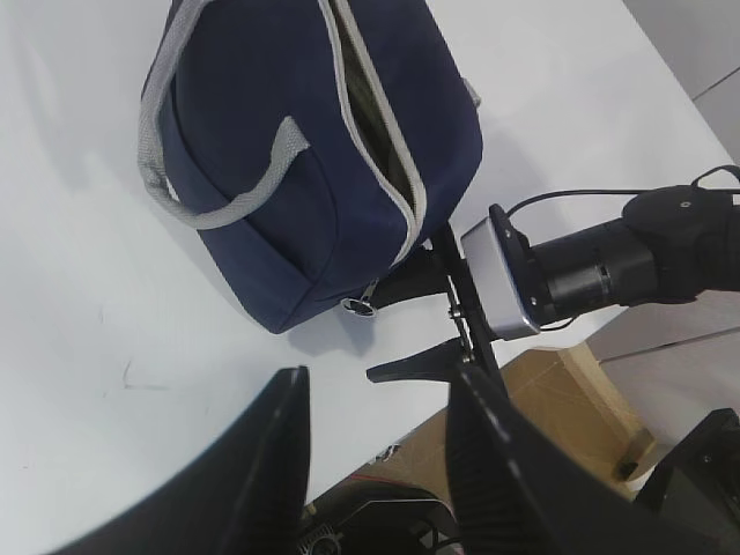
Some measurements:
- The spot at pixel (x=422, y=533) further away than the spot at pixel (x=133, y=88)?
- yes
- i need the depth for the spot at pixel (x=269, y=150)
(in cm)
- approx. 31.1 cm
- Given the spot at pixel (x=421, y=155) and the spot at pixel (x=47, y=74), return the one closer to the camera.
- the spot at pixel (x=421, y=155)
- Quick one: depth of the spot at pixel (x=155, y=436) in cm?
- approx. 41.7 cm
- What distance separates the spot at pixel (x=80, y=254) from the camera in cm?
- approx. 43.9 cm
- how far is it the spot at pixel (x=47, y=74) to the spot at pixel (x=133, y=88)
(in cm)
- approx. 6.6 cm
